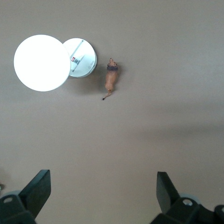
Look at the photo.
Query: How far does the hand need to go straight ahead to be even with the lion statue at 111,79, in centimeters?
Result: 39.3
